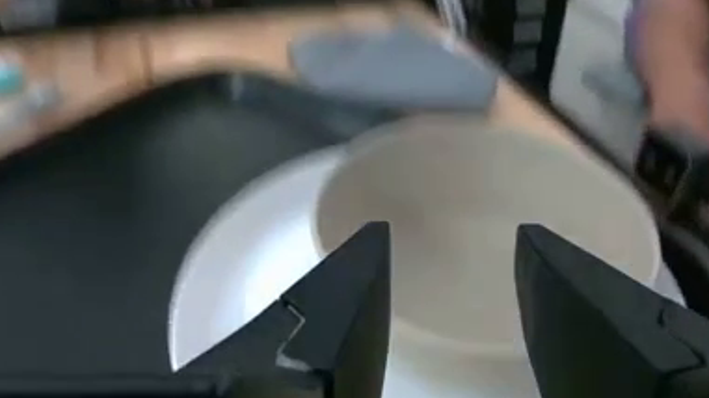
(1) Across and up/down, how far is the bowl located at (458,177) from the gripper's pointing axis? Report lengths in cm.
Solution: Right: 2.6 cm, then down: 9.5 cm
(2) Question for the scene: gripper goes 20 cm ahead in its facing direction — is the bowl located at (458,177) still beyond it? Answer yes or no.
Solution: Yes
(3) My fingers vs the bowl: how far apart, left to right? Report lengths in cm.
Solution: Right: 2.6 cm
